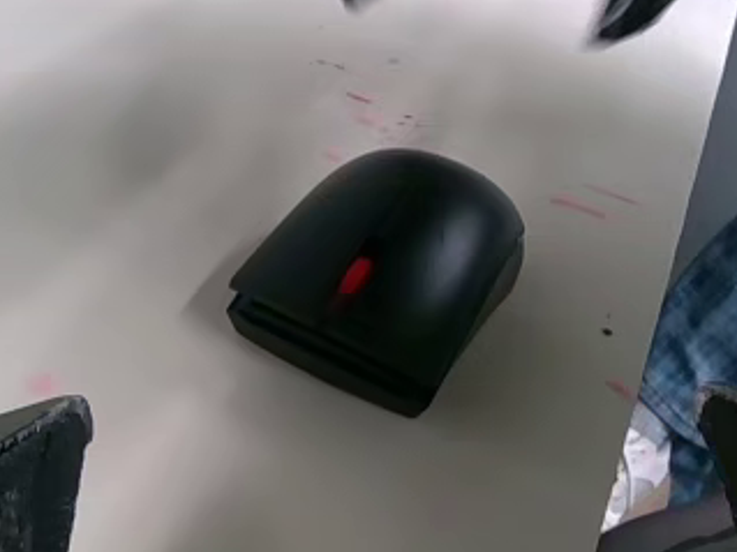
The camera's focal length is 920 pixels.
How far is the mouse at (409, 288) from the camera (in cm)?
24.6
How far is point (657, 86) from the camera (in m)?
0.434
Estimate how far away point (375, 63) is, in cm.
38.8
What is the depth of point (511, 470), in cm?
22.2
